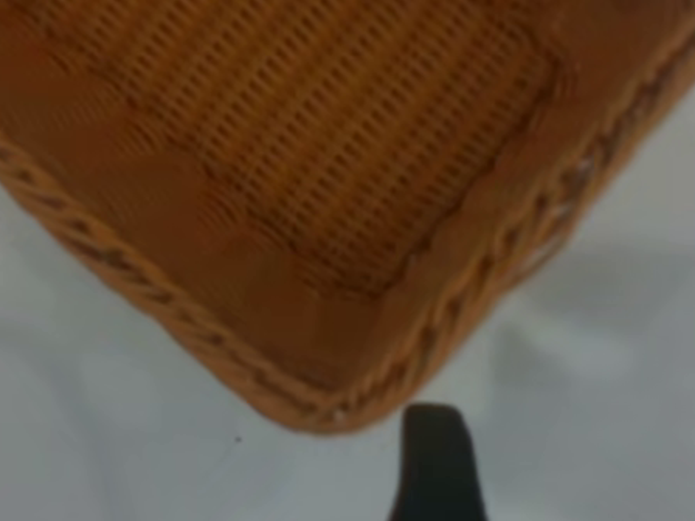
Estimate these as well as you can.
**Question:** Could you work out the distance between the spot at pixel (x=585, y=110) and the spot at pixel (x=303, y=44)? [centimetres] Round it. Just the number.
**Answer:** 13

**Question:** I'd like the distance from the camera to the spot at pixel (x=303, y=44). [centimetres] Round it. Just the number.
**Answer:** 38

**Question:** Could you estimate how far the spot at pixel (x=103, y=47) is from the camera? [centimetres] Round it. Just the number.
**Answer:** 39

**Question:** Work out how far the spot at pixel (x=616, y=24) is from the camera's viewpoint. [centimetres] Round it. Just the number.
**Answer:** 33

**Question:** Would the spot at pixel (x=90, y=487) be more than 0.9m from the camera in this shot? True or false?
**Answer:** False

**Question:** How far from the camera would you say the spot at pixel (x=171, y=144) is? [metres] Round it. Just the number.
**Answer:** 0.38

